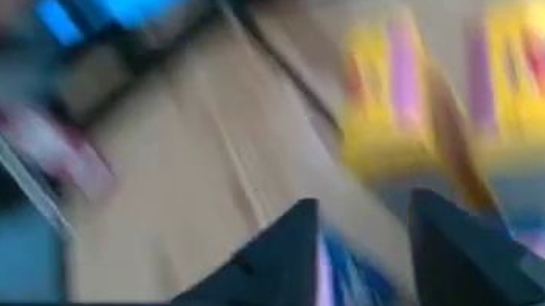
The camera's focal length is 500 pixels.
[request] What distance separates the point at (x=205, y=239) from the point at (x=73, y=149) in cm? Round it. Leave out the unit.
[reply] 24
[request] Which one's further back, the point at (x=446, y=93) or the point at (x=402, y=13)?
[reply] point at (x=402, y=13)
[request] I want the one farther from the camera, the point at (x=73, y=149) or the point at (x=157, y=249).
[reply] point at (x=73, y=149)
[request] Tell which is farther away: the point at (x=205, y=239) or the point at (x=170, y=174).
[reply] point at (x=170, y=174)
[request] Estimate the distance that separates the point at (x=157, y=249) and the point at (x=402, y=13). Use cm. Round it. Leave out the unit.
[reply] 34
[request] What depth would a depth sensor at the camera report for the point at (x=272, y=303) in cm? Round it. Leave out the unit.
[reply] 6
